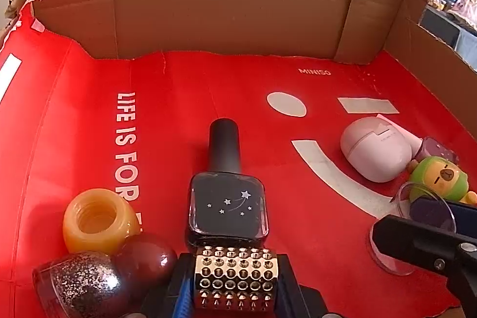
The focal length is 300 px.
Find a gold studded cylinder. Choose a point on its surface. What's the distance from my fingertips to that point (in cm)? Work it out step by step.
Where the fingertips would meet: at (231, 265), depth ≈ 13.1 cm
Gold studded cylinder: at (233, 279), depth ≈ 10.2 cm
Forward = object depth − fingertip depth = 10.2 − 13.1 = -2.9 cm
Right of the fingertips ≈ 0.1 cm
Down from the fingertips ≈ -0.2 cm
Straight-line distance = √(forward² + right² + down²) = √((-2.9)² + 0.1² + (-0.2)²) = 2.9 cm
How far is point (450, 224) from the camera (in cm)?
13.1
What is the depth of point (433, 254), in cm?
9.8
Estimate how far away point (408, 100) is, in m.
0.255
